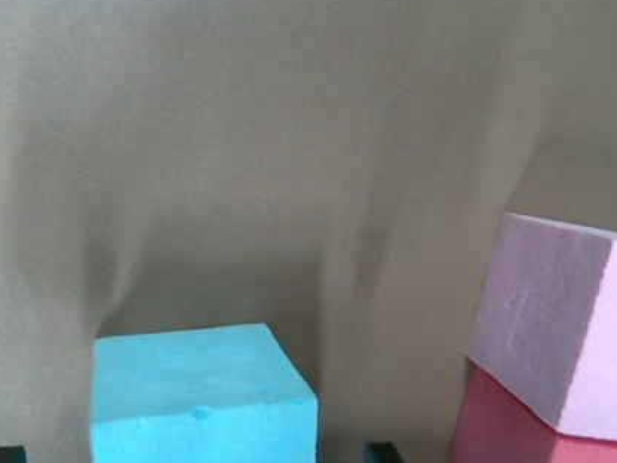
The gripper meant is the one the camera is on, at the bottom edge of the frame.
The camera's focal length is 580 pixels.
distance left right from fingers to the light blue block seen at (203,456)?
0.1 inches to the right.
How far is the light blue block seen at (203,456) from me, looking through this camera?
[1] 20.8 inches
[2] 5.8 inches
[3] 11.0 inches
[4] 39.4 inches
[2] 5.8 inches
